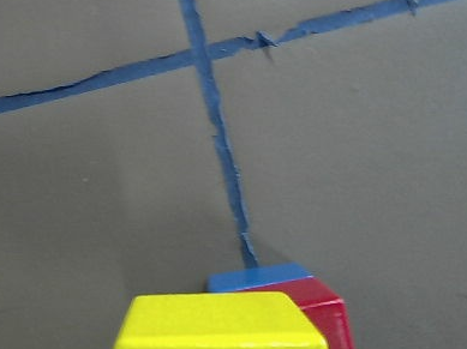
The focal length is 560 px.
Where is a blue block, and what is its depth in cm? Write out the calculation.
Location: (246, 278)
Edges: (206, 286), (304, 269)
Apparent size = √((304 - 206)² + (286 - 269)²) = 99 px
Physical size ≈ 5.0 cm
Distance from the camera = focal length · physical size / apparent size = 560 · 5.0 / 99 = 28.3 cm
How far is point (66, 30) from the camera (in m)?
0.327
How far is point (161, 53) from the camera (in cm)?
32.4
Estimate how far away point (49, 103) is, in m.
0.322
